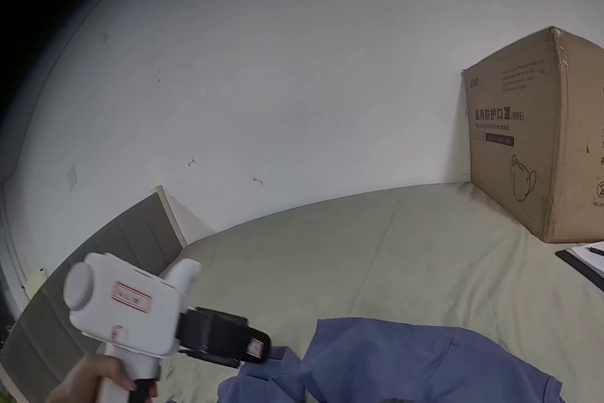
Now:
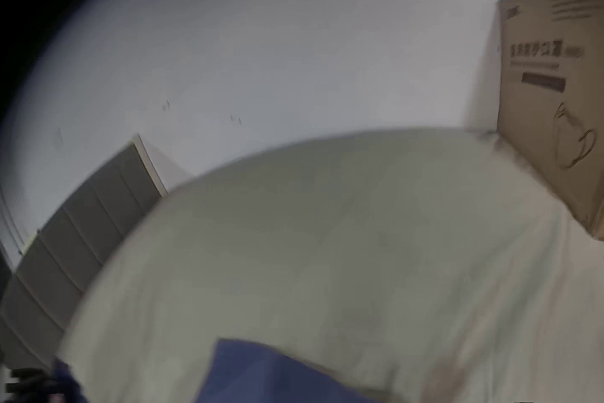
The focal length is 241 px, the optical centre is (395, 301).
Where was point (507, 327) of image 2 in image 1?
[494, 290]
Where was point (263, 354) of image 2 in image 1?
[359, 319]
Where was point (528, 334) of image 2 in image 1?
[507, 292]
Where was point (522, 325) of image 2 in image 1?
[502, 289]
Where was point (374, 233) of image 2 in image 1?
[406, 258]
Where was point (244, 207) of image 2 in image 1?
[298, 250]
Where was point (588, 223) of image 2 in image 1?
[540, 234]
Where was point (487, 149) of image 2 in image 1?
[466, 196]
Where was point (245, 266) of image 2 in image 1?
[322, 282]
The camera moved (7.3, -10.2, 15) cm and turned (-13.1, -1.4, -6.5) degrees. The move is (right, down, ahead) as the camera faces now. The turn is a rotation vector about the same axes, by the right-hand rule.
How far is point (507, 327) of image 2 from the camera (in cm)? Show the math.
In image 1: (494, 290)
Lens distortion: too large to triangulate
Estimated depth ~ 19.6 cm
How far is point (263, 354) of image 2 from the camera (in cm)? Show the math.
In image 1: (359, 319)
Lens distortion: too large to triangulate
Estimated depth ~ 18.4 cm
